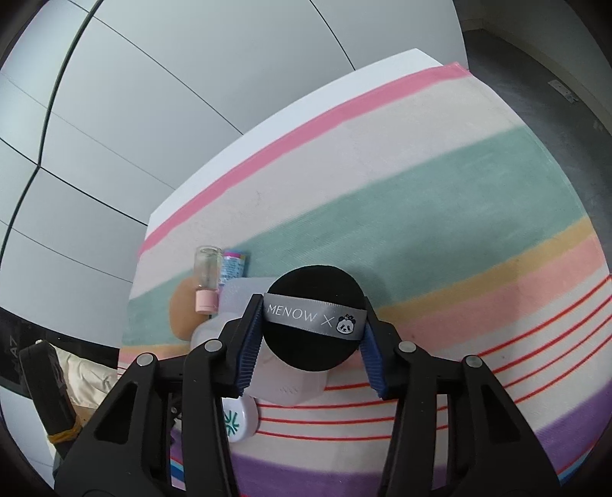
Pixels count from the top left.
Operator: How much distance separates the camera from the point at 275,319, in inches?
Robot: The range from the camera to the point at 275,319 is 4.0 inches.
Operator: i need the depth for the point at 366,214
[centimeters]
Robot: The distance between the lens and the point at 366,214 is 15.6 centimeters.
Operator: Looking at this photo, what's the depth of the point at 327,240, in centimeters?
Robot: The camera sees the point at 327,240 at a depth of 16.5 centimeters.
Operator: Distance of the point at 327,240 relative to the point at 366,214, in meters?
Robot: Going straight from the point at 366,214 to the point at 327,240 covers 0.033 meters.
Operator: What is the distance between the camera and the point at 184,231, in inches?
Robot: In camera coordinates, the point at 184,231 has a depth of 11.3 inches.
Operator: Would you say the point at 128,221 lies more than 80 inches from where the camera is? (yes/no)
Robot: No.
